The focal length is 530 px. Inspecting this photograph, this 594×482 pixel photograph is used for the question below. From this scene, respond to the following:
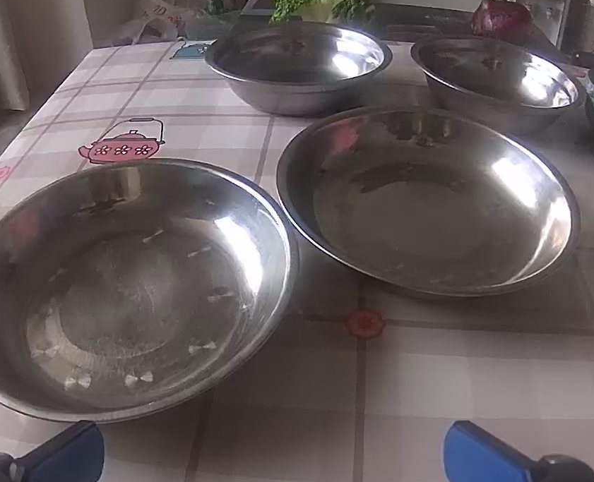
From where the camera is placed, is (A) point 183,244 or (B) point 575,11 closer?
(A) point 183,244

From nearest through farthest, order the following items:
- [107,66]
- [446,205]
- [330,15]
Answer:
[446,205], [107,66], [330,15]

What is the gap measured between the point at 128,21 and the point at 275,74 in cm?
165.2

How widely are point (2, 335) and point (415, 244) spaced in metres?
0.25

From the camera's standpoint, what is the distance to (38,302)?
279 millimetres

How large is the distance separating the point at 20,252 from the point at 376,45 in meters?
0.36

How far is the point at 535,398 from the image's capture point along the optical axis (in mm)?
243

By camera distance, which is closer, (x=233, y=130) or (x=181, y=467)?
(x=181, y=467)

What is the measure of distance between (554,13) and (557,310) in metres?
1.94

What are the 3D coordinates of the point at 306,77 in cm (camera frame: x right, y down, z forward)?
(1.0, -15.9, 49.5)

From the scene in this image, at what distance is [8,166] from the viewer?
418 mm

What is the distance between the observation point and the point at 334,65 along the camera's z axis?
497 mm

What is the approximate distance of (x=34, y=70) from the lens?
5.510ft

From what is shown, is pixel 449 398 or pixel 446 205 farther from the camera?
pixel 446 205

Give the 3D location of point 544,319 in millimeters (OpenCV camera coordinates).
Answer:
(145, 43, 282)

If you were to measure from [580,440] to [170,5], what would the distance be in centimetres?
196.4

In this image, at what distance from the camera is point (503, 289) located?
254 mm

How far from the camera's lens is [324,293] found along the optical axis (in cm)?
29.7

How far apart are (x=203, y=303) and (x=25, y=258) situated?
0.12 meters

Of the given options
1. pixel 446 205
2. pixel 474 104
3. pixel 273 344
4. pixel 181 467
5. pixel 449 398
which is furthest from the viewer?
pixel 474 104

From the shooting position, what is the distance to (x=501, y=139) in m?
0.37

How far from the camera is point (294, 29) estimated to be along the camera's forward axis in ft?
1.63

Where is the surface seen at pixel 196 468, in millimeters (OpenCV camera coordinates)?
(-45, 101, 216)
